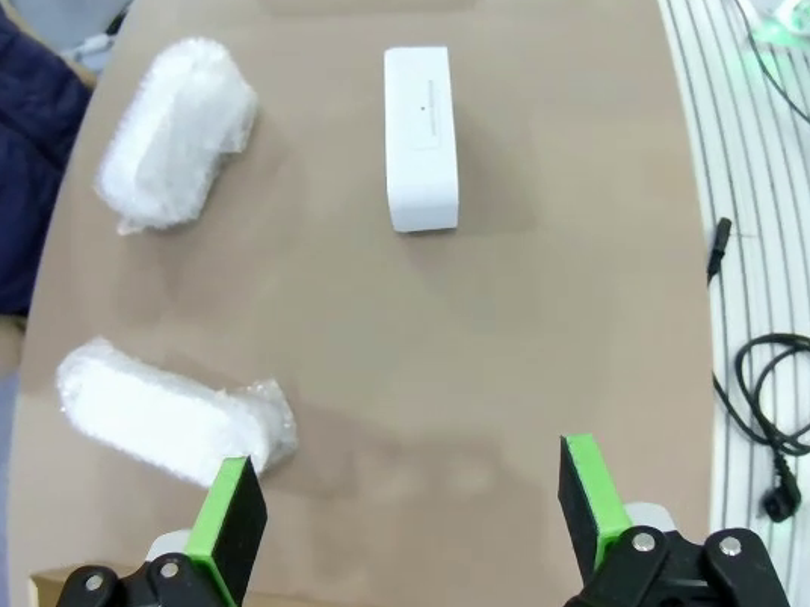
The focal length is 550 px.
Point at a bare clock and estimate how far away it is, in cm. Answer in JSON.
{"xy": [420, 138], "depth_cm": 36.0}
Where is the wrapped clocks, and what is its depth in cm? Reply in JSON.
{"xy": [171, 419], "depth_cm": 32.1}
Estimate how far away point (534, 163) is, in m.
0.42
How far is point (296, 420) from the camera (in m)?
0.39
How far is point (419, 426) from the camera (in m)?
0.38
